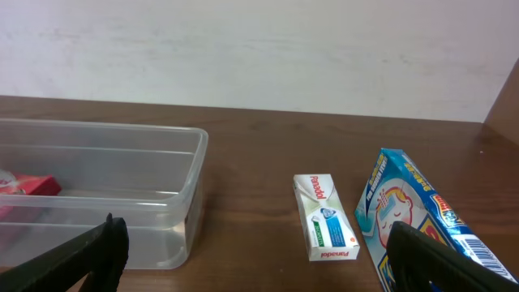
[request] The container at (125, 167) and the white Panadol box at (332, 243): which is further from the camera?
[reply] container
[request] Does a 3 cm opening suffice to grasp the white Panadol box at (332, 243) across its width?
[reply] No
